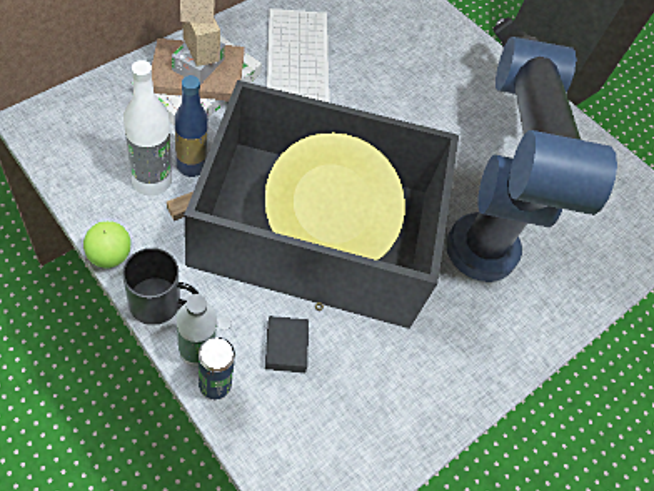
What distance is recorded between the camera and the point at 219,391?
3.596 ft

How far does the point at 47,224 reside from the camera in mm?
1732

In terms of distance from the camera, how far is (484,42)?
163.2 centimetres

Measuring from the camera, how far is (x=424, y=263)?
3.902 ft

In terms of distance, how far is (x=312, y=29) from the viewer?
1.55 m

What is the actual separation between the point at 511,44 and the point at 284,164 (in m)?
0.46

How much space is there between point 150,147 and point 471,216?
1.946ft

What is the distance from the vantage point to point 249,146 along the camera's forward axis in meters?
1.38

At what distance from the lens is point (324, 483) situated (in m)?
1.10

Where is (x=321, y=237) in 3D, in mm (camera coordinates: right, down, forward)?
(-11, -14, 1223)

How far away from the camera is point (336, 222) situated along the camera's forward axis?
1234mm

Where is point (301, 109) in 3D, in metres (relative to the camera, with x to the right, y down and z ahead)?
(-0.046, -0.243, 1.262)

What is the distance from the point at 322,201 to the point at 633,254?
59.9cm

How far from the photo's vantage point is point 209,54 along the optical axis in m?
1.32

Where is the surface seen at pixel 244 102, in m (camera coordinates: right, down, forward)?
(-0.150, -0.260, 1.277)
